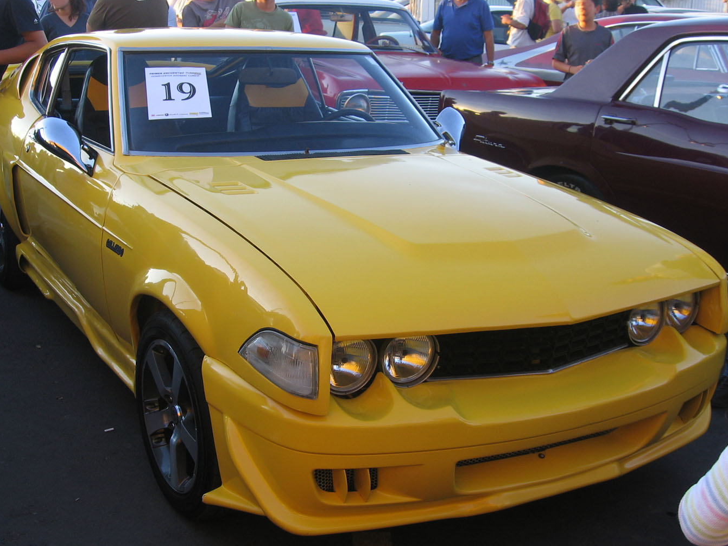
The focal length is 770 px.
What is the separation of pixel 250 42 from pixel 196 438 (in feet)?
6.66

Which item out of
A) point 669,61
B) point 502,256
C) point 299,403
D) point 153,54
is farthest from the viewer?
point 669,61

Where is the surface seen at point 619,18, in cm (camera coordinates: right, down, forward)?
(252, -252, 765)

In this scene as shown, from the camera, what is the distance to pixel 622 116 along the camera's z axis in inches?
168

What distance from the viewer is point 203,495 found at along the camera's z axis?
2.26 meters

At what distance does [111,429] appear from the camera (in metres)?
3.10

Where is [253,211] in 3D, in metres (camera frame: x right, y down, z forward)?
(-0.36, -0.20, 2.55)

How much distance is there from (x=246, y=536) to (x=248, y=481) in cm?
47

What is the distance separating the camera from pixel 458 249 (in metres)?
2.35

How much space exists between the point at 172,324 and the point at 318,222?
0.56m

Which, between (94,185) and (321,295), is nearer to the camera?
(321,295)

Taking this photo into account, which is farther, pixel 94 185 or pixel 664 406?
pixel 94 185

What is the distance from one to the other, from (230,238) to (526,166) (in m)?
2.79

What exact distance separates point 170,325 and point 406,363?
0.75 metres

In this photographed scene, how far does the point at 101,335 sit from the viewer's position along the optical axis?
3.15 meters

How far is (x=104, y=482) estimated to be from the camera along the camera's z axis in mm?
2737

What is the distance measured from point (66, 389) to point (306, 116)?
164 cm

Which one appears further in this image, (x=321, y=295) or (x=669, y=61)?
(x=669, y=61)

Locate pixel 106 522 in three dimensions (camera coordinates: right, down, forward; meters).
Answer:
(-0.84, 0.81, 2.51)

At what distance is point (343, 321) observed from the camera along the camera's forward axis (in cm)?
201

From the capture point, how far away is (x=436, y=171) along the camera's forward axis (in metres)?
3.15

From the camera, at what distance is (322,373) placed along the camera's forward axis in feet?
6.44

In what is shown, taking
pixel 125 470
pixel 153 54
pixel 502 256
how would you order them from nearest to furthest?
pixel 502 256 < pixel 125 470 < pixel 153 54
